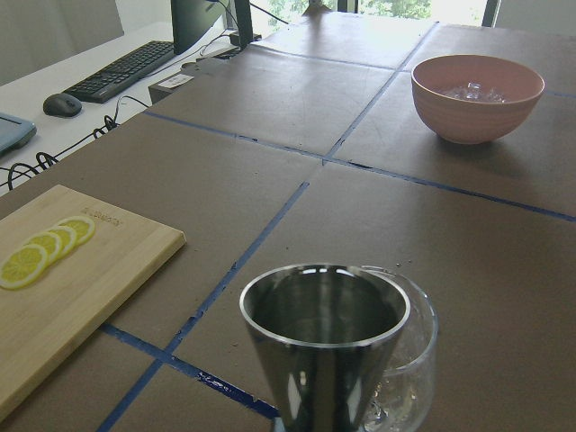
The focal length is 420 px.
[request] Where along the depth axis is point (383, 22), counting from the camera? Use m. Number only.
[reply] 1.212
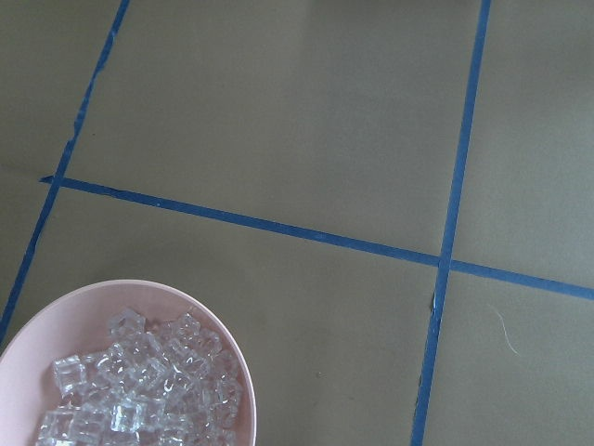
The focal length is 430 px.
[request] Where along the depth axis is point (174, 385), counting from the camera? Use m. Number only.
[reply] 0.354
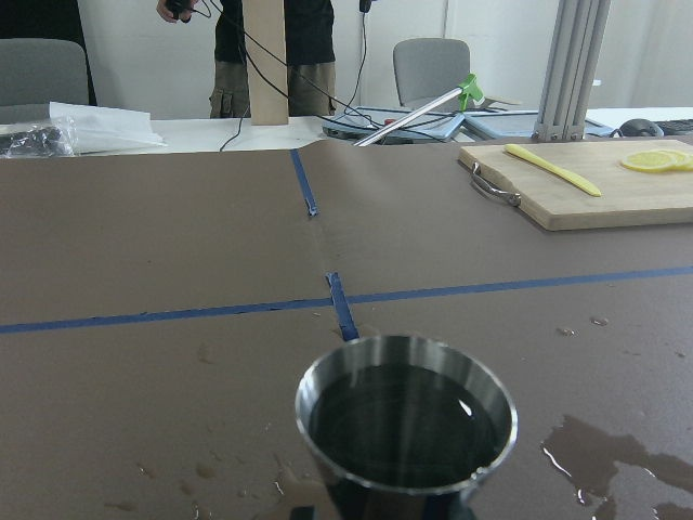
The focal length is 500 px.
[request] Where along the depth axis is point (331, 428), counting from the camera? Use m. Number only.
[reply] 0.148
